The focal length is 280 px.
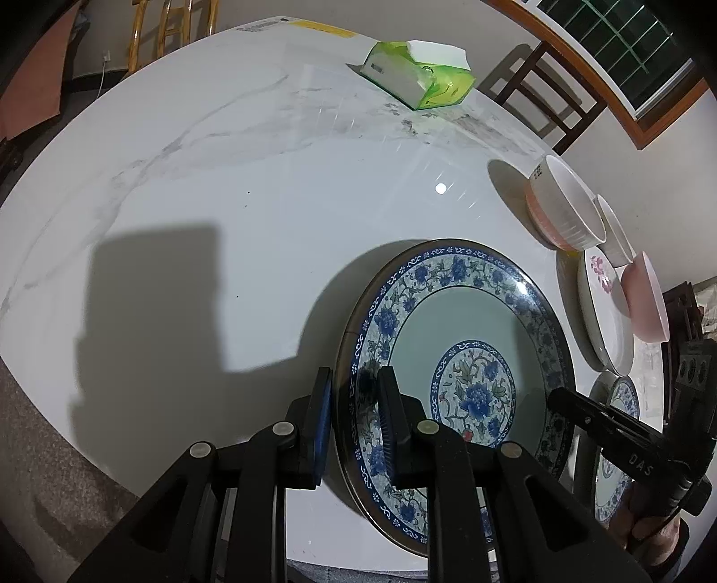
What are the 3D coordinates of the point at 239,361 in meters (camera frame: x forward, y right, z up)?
(0.124, -0.057, -0.028)

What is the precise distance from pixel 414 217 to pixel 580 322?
0.747 feet

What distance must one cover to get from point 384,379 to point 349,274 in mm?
70

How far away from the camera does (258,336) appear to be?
0.432 ft

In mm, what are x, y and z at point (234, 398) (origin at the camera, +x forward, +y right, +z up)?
(118, -59, -45)

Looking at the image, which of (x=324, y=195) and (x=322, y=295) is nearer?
(x=322, y=295)

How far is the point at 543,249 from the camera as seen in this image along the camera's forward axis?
0.810 feet

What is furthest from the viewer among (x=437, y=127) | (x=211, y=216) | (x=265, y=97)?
(x=437, y=127)

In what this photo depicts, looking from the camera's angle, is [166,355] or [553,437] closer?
[166,355]

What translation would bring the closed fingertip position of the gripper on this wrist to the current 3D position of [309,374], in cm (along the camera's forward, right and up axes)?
(0.3, -2.3, 0.0)

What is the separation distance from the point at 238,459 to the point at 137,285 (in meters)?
0.113

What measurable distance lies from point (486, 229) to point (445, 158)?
0.086 metres

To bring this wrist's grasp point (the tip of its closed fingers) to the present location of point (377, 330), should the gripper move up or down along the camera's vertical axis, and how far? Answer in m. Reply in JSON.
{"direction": "up", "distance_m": 0.022}

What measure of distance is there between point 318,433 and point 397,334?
0.077 m

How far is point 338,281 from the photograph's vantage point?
0.511 ft

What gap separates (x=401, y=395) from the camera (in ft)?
0.333

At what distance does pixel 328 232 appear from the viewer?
0.165 m

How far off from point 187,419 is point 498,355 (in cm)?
18.9

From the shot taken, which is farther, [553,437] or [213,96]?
[213,96]

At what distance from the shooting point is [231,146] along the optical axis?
0.542 ft

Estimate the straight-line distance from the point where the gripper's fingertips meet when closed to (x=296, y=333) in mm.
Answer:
38

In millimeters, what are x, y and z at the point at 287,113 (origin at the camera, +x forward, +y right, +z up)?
(195, -61, 169)

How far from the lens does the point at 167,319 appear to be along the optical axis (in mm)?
118

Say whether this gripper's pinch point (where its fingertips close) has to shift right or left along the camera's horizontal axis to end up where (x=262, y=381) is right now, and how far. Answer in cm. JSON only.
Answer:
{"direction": "left", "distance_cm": 4.6}

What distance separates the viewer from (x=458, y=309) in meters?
0.165

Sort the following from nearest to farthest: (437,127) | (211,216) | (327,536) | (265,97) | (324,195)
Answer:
(327,536) < (211,216) < (324,195) < (265,97) < (437,127)

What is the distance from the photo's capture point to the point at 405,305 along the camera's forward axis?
14.8 centimetres
